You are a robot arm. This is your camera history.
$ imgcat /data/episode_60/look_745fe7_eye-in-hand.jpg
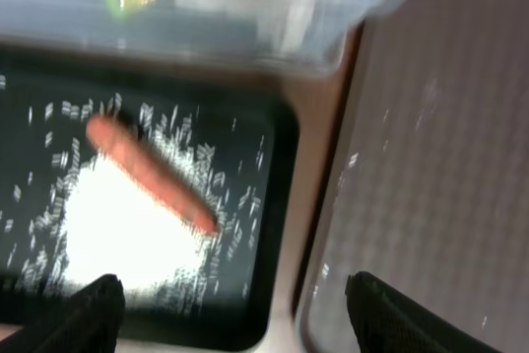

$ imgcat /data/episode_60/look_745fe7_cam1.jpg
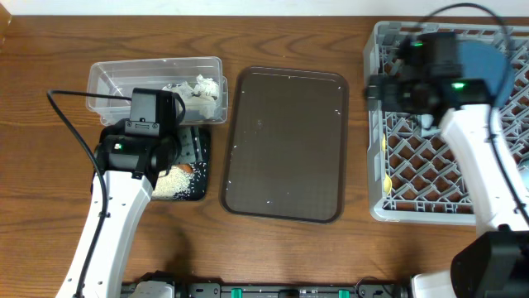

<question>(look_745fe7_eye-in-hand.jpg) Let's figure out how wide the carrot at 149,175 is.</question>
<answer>2.3 centimetres</answer>
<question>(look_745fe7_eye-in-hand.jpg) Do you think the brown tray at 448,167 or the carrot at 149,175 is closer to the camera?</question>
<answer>the carrot</answer>
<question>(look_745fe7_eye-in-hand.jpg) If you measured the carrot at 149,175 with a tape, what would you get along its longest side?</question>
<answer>12.1 centimetres</answer>
